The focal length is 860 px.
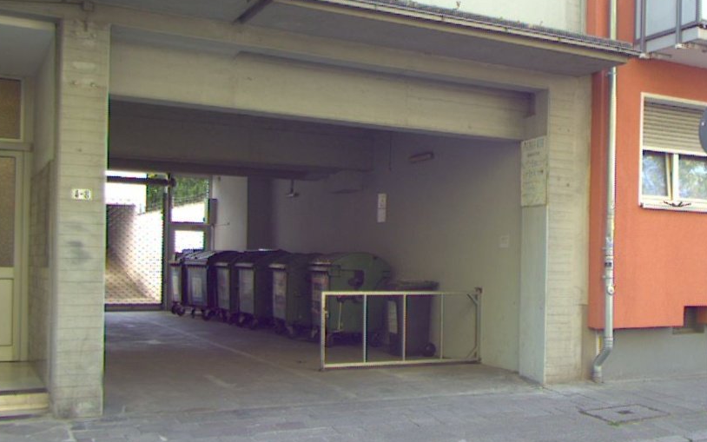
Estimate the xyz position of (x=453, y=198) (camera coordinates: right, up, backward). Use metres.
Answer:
(1.44, 0.30, -12.11)

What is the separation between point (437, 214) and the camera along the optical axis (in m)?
12.5

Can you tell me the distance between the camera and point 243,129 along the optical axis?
45.4 feet

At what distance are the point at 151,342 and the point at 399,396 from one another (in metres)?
5.22

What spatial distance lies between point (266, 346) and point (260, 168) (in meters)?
4.96

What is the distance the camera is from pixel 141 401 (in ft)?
26.8

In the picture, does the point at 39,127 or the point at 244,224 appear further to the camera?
the point at 244,224

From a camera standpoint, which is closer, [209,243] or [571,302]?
[571,302]

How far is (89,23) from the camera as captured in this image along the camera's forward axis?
8.06 m

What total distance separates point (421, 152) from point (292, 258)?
3136 mm

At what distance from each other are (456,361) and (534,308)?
142 centimetres

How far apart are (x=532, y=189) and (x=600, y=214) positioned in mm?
862

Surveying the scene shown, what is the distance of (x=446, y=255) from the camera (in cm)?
1218

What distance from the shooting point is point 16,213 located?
32.7ft

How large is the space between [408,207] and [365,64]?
13.6 feet

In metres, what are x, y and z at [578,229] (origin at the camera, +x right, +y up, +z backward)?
(2.71, -0.10, -10.09)

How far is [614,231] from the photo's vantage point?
10.1 m

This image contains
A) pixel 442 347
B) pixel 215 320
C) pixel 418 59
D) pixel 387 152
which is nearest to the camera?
pixel 418 59

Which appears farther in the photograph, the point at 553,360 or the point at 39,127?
the point at 553,360

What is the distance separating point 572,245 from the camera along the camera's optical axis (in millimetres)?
10041

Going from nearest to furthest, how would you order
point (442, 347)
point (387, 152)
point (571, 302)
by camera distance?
point (571, 302)
point (442, 347)
point (387, 152)

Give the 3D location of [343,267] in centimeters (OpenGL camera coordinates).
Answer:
(-12, -69, -1332)

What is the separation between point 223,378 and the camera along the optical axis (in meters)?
9.42
